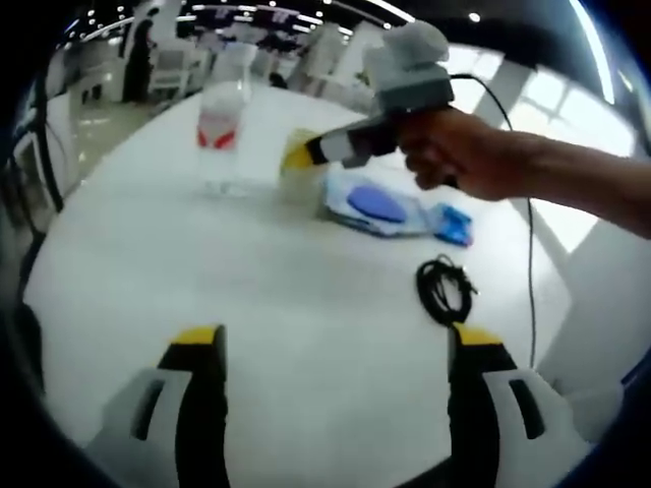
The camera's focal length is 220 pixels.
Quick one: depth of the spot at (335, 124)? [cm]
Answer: approx. 62.2 centimetres
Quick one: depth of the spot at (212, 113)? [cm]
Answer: approx. 15.4 centimetres
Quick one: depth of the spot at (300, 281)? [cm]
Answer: approx. 20.1 centimetres
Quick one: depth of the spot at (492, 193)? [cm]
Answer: approx. 13.2 centimetres
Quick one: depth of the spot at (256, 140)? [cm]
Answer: approx. 35.8 centimetres
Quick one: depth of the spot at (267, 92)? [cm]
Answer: approx. 66.6 centimetres
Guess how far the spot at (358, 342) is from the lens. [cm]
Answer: approx. 18.0 centimetres
